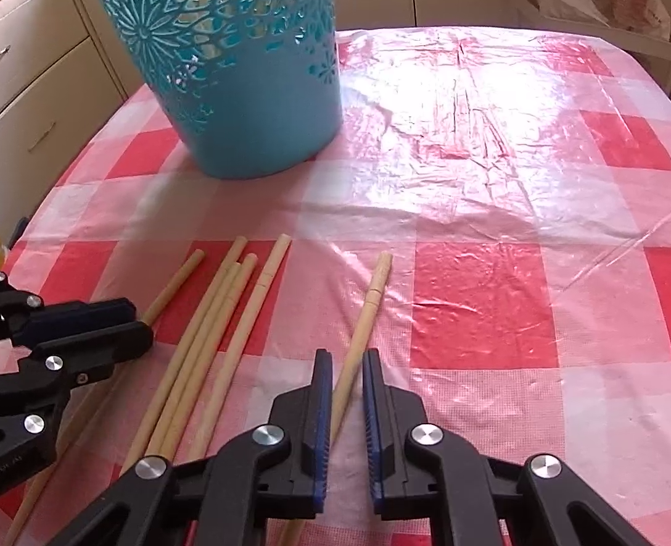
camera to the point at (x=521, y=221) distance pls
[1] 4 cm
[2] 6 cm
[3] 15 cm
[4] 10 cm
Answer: [3] 15 cm
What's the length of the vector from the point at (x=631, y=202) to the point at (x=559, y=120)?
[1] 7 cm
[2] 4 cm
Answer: [1] 7 cm
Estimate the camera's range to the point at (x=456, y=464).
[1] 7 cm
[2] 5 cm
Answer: [1] 7 cm
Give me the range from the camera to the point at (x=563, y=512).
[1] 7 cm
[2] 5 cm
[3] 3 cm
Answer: [2] 5 cm
